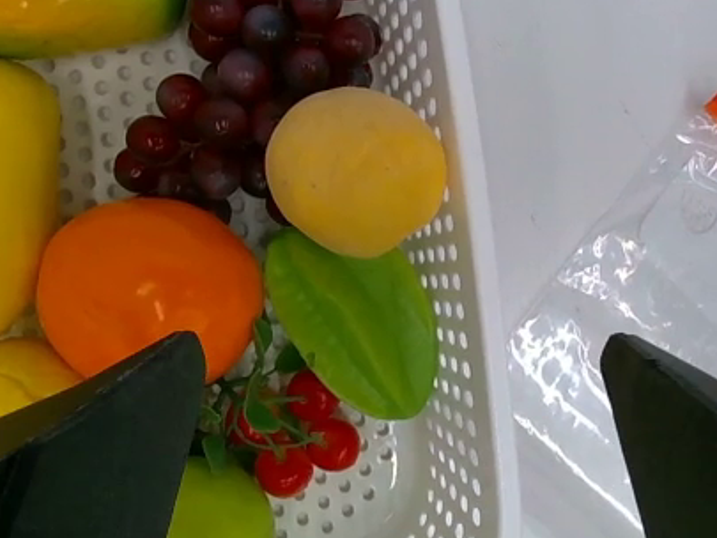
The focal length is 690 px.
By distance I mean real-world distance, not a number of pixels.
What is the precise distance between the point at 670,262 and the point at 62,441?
1.065ft

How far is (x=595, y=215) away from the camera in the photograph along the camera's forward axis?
13.57 inches

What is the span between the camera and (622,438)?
13.8cm

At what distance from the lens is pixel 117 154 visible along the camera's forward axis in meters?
0.295

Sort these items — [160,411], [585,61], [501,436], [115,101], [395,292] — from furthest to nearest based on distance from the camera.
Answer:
[585,61] > [115,101] > [395,292] > [501,436] > [160,411]

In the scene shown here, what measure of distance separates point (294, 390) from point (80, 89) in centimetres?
16.7

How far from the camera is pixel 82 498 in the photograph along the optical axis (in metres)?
0.098

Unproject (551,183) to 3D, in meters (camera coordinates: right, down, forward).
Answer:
(0.098, -0.044, 0.343)

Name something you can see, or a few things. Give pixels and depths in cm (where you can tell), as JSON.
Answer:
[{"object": "pale yellow round fruit", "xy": [356, 169], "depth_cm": 23.4}, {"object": "green fruit", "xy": [358, 322], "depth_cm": 27.1}, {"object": "white basket", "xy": [459, 190]}]

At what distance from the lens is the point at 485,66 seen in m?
0.342

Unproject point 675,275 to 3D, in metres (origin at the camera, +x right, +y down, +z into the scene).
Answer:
(0.166, 0.003, 0.347)

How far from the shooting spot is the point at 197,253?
0.266m

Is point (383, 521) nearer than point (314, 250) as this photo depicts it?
No

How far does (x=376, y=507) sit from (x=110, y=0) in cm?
25.0

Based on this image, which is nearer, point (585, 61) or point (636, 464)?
point (636, 464)

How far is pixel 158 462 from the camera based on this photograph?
12.6 centimetres

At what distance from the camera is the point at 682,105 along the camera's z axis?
35.0 centimetres

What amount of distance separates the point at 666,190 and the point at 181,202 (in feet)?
0.790
